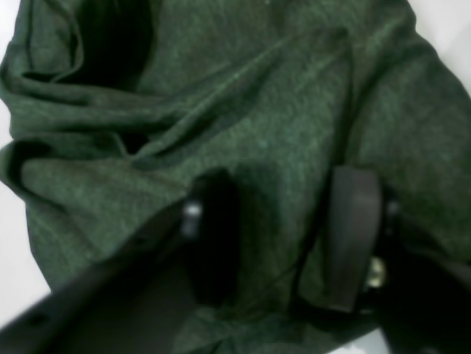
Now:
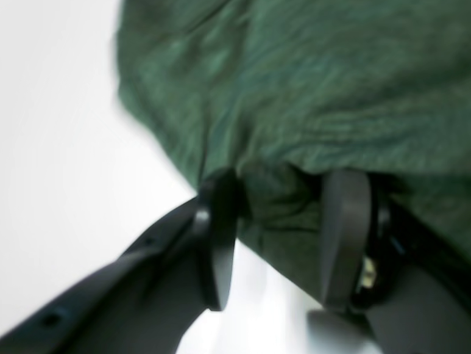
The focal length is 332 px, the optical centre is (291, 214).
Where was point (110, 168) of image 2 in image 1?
out of view
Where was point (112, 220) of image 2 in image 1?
out of view
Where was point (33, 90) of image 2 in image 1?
out of view
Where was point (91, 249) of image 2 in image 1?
out of view
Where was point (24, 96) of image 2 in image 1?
out of view
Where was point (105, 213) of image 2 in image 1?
out of view
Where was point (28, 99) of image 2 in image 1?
out of view
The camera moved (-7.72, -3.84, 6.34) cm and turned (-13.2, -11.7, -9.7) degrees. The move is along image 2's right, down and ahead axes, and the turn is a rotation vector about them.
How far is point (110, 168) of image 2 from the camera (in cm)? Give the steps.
Same point in image 1: out of view, so can't triangulate
Estimated depth ≈ 15.8 cm
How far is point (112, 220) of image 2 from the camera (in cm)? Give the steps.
Same point in image 1: out of view, so can't triangulate
Estimated depth ≈ 15.6 cm
